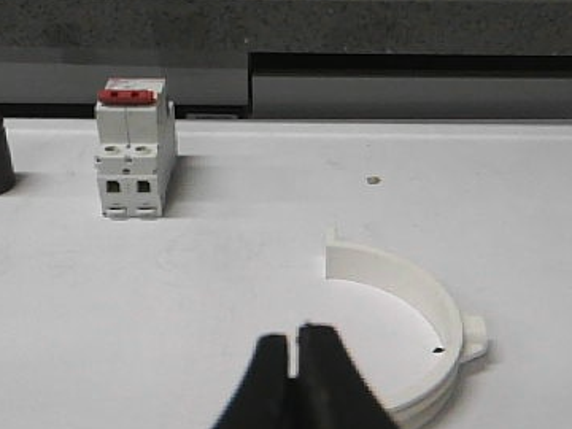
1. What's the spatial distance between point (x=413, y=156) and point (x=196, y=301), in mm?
206 mm.
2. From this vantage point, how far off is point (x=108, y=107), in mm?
447 mm.
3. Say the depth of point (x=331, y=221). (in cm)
47 cm.
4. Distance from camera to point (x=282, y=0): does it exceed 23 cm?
Yes.
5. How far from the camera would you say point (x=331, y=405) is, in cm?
9 cm.
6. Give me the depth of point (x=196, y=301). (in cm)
41 cm.
